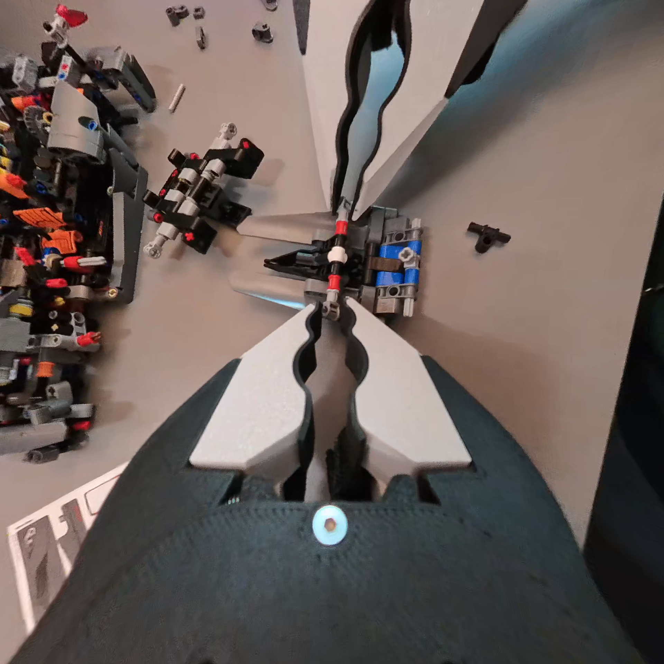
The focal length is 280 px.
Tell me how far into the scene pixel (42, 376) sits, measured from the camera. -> approximately 17 cm
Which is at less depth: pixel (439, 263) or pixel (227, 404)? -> pixel (227, 404)
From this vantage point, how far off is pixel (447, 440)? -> approximately 7 cm
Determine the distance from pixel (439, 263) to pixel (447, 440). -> approximately 13 cm
